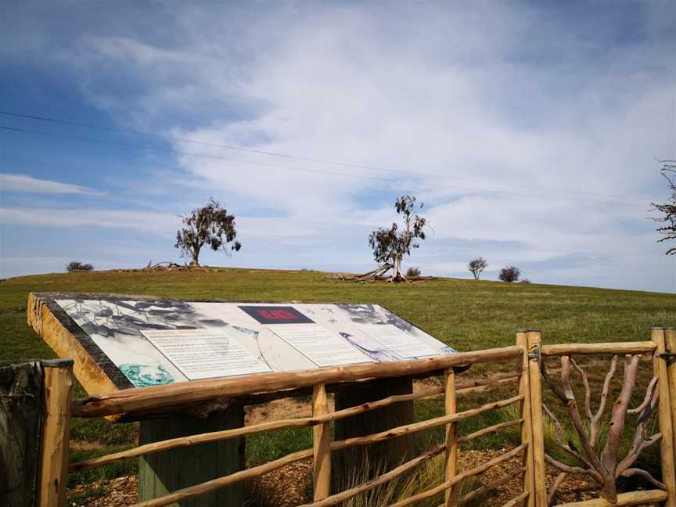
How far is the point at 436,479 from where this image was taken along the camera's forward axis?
3.94 metres

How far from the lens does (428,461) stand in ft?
13.9

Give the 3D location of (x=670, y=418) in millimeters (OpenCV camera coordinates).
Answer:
(2856, 1420, 4273)

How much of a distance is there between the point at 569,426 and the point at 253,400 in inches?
173

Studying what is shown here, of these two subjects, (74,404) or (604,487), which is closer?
(74,404)

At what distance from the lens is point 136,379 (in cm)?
250

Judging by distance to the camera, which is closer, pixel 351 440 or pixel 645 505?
pixel 351 440

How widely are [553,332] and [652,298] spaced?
18.9 meters

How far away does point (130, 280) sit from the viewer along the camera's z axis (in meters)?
35.2

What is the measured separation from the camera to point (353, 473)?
3906 mm

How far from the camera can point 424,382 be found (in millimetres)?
8734

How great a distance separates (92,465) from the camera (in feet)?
6.47

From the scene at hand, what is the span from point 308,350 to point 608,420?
177 inches

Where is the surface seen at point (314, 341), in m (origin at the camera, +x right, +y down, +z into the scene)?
(-0.17, 0.65, 3.66)

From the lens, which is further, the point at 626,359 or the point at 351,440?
the point at 626,359

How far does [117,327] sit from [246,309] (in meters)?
1.14

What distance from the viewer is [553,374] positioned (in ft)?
30.2

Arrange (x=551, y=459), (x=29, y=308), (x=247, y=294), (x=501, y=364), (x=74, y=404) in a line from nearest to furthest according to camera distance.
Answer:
(x=74, y=404), (x=29, y=308), (x=551, y=459), (x=501, y=364), (x=247, y=294)

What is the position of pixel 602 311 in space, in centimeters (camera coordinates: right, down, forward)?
(1033, 225, 1948)

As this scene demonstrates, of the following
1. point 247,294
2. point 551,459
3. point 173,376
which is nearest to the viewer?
point 173,376

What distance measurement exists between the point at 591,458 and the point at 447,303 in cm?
1853

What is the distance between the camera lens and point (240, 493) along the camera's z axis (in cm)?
313

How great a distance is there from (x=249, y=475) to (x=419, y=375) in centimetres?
149
